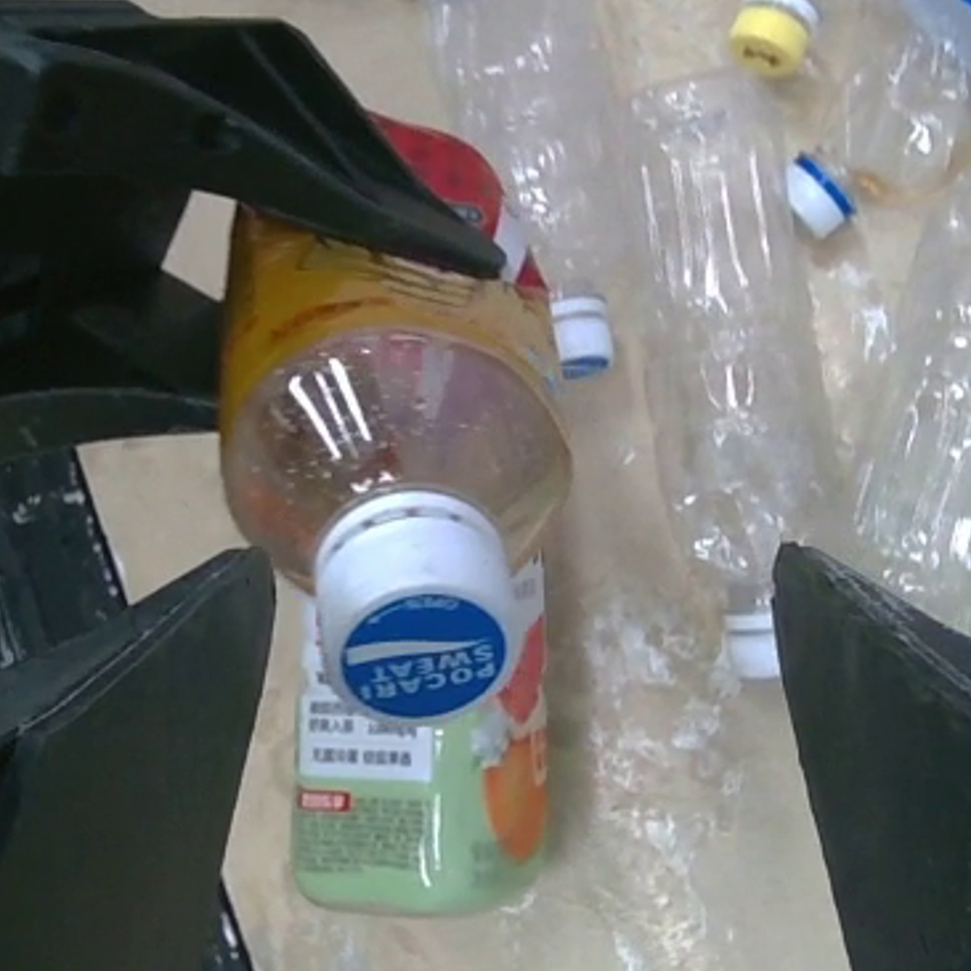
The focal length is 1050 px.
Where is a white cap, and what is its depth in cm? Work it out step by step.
Position in the image: (420, 640)
Edge pixels: (398, 492), (433, 720)
Apparent size = sqrt((433 - 398)^2 + (720 - 492)^2) = 231 px
Actual size ≈ 3.5 cm
Depth = focal length * actual size / apparent size = 1050 * 3.5 / 231 = 15.9 cm
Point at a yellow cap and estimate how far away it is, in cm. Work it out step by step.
Position in the image: (768, 38)
Edge pixels: (733, 22), (804, 58)
Apparent size = sqrt((804 - 733)^2 + (58 - 22)^2) = 80 px
Actual size ≈ 3.0 cm
Depth = focal length * actual size / apparent size = 1050 * 3.0 / 80 = 39.4 cm
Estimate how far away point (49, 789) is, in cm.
8.2
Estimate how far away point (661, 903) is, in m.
0.383
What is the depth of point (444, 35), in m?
0.447
